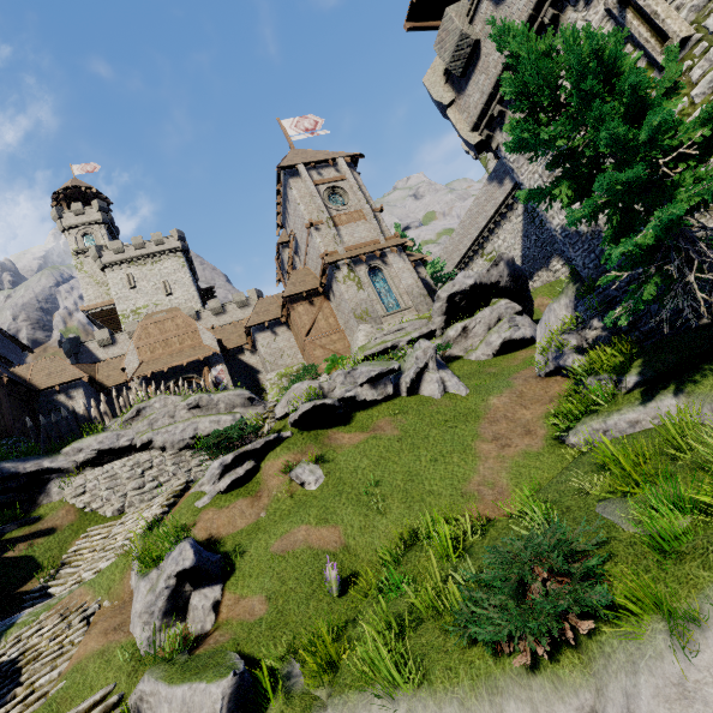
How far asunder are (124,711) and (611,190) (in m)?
12.9

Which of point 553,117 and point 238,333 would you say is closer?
point 553,117

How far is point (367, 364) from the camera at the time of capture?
1676cm

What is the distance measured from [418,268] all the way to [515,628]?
30331 millimetres

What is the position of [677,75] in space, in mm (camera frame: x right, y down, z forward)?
(6311, -5525, 7419)

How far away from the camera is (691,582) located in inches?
155

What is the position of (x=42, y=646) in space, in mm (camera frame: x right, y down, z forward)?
(-7356, 6807, 9163)

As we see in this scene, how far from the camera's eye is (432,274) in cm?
3545

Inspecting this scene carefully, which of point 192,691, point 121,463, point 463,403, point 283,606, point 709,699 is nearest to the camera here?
point 709,699

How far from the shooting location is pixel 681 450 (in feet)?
21.0

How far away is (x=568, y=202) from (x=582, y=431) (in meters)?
5.91

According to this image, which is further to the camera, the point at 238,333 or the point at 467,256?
the point at 467,256

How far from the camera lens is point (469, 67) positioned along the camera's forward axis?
48.0ft

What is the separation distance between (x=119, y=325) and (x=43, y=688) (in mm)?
52599

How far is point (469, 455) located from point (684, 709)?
8411 millimetres

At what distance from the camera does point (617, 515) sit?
571 centimetres

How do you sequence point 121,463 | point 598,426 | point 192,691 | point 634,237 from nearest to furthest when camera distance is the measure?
point 192,691, point 634,237, point 598,426, point 121,463

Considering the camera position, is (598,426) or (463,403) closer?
(598,426)

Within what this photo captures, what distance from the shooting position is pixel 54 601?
1088 centimetres

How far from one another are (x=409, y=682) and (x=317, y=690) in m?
2.05

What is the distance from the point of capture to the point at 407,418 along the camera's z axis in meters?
14.8

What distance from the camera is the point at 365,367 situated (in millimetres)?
16226

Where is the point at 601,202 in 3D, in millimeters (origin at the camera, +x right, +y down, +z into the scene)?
(4945, -3103, 7617)
